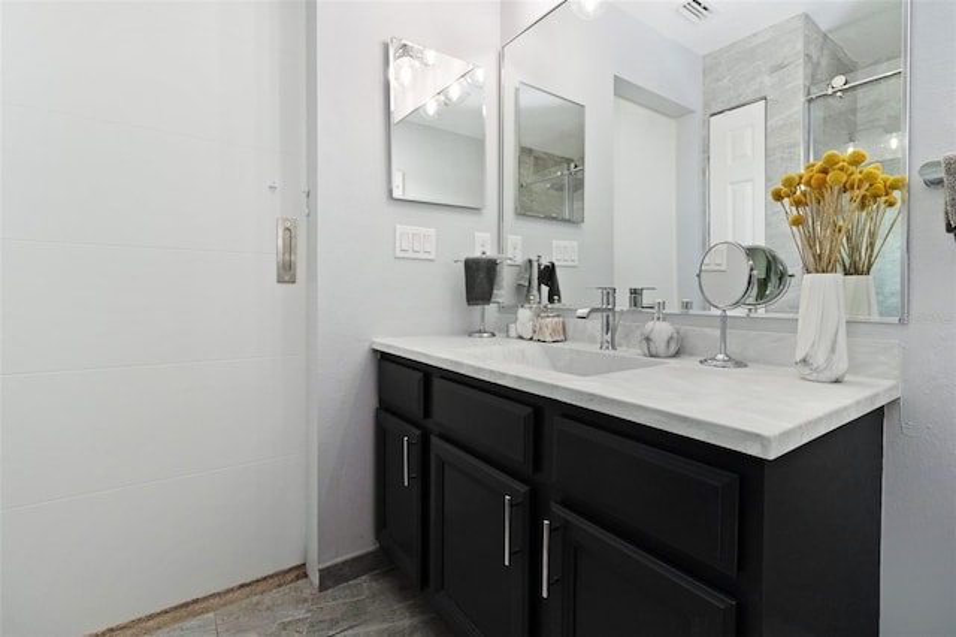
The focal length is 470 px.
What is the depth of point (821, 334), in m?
0.934
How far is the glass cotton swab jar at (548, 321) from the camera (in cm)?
166.7
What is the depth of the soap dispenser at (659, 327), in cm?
129.4
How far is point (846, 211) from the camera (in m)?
0.980
